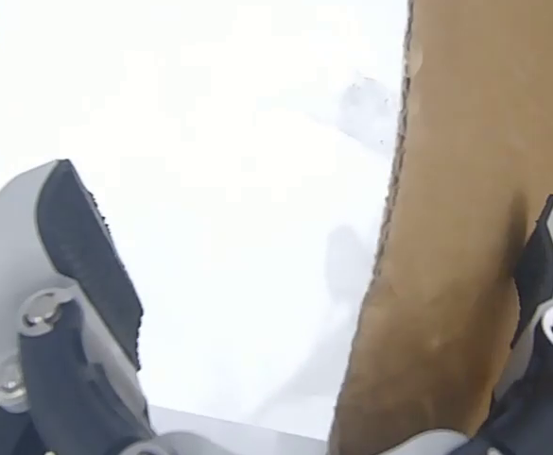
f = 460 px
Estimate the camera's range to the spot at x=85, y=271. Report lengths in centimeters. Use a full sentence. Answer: The distance from the camera to the spot at x=85, y=271 is 10.1 centimeters.
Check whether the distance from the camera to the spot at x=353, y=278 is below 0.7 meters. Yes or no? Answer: yes
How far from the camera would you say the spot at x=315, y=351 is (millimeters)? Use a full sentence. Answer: The spot at x=315, y=351 has a depth from the camera of 347 millimeters.
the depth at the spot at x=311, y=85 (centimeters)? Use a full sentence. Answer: The estimated depth of the spot at x=311, y=85 from the camera is 33.2 centimeters.
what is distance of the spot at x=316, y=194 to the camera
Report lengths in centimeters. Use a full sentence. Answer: Seen from the camera, the spot at x=316, y=194 lies at a depth of 33.8 centimeters.
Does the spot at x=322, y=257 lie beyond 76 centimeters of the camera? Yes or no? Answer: no
